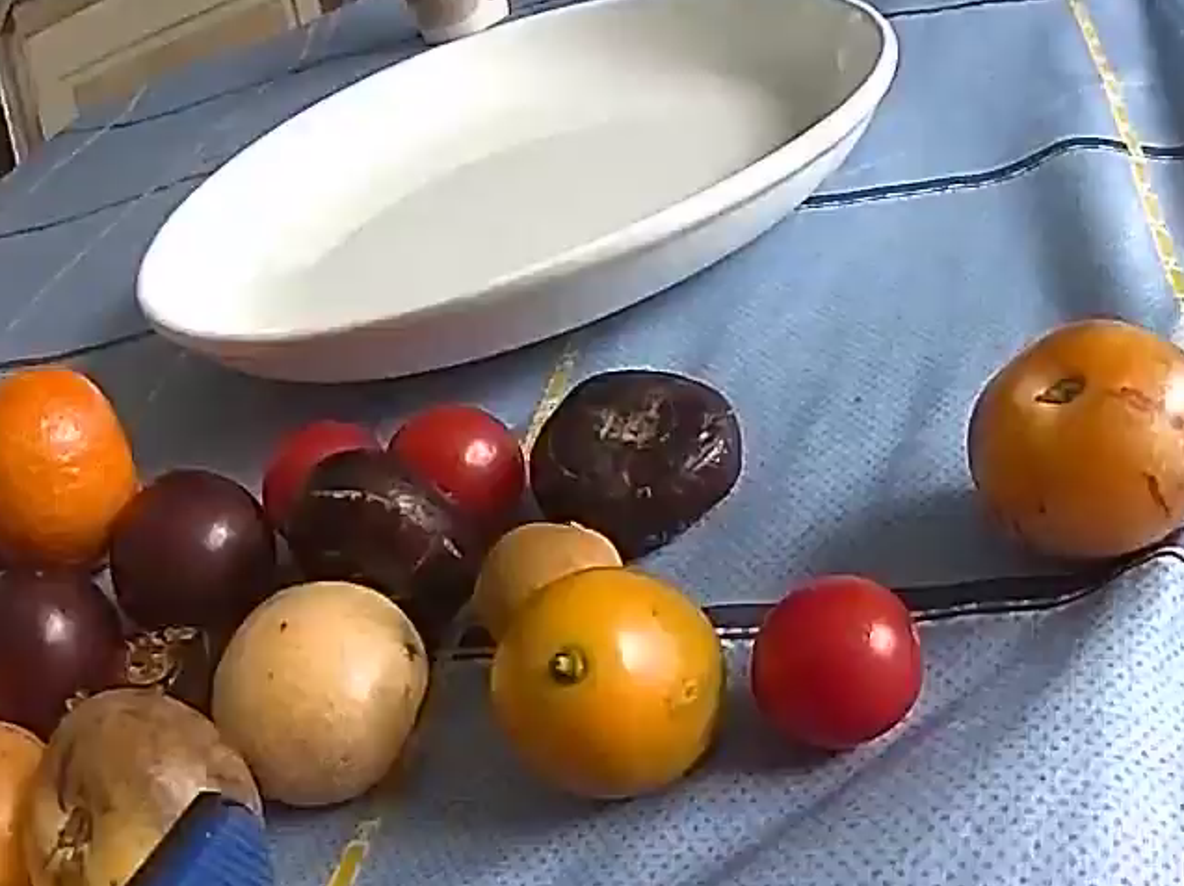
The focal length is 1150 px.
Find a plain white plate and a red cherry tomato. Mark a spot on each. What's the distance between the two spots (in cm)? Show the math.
Plain white plate: pixel (504, 188), depth ≈ 38.2 cm
Red cherry tomato: pixel (835, 667), depth ≈ 17.3 cm
Difference in the image plane ≈ 16.0 cm
Depth difference = 38.2 − 17.3 = 20.9 cm
Straight-line distance = √(difference in the image plane² + depth difference²) = √(16.0² + 20.9²) = 26.3 cm
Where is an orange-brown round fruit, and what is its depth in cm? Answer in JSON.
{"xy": [1093, 441], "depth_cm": 17.7}
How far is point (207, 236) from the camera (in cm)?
37.0
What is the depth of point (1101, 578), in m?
0.193
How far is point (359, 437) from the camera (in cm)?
24.7
